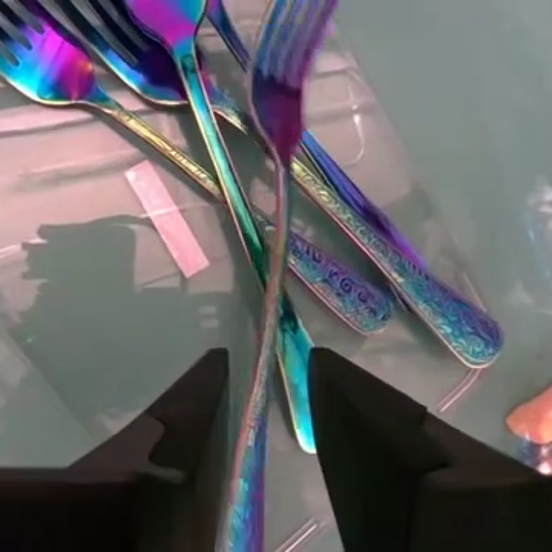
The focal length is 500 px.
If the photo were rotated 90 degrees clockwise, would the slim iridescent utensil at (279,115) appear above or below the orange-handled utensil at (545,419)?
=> above
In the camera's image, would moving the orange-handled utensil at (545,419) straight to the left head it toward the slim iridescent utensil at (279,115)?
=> yes
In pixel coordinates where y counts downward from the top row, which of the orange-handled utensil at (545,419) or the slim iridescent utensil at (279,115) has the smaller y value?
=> the slim iridescent utensil
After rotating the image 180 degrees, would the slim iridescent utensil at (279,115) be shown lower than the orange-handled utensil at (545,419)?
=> yes
